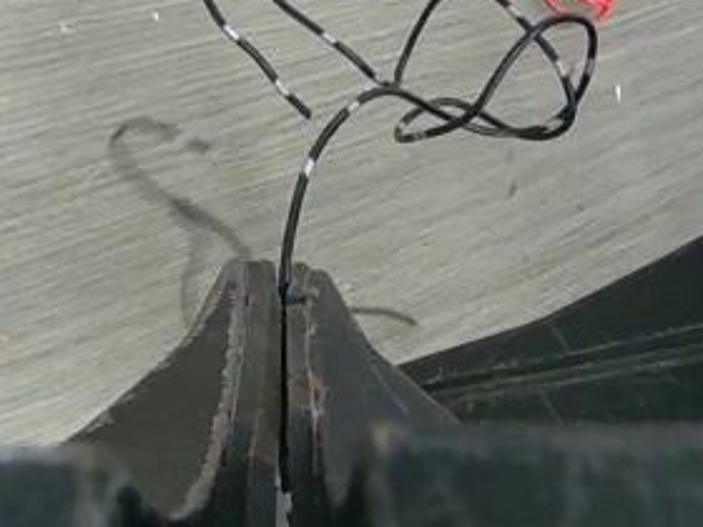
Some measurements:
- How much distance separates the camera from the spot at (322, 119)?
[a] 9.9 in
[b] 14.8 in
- b
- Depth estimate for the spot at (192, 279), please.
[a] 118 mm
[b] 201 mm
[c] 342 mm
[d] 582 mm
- c
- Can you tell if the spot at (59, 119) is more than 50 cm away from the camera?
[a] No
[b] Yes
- a
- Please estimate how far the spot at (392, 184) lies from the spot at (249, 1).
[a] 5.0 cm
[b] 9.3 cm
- b
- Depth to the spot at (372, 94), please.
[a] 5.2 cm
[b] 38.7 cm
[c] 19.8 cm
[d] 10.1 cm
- b
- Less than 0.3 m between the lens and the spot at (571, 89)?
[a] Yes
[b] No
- b
